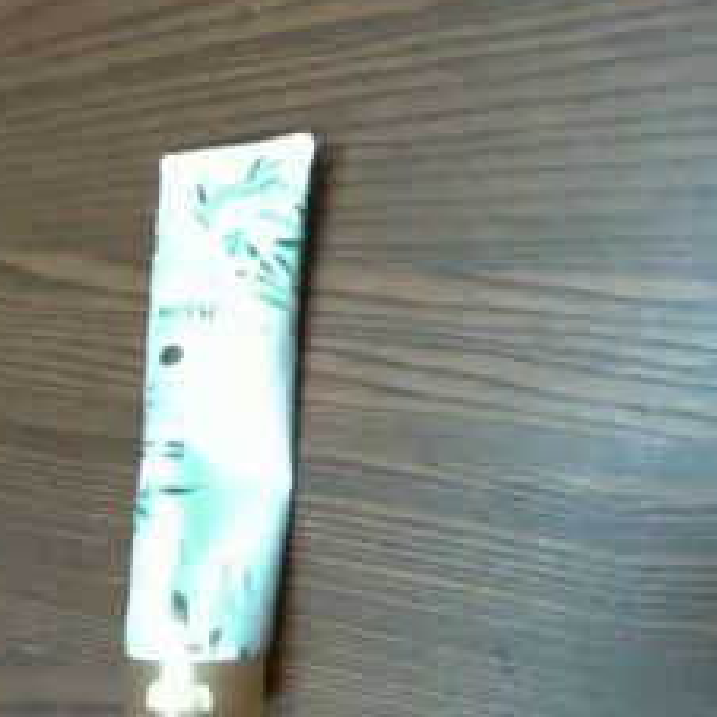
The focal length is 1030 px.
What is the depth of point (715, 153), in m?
0.346
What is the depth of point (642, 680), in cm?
33.6
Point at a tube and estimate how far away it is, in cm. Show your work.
Pixel: (233, 191)
Edge pixels: (143, 430), (292, 442)
Apparent size = √((292 - 143)² + (442 - 430)²) = 149 px
Actual size ≈ 5.3 cm
Distance = focal length · actual size / apparent size = 1030 · 5.3 / 149 = 36.6 cm
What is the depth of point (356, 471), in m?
0.376
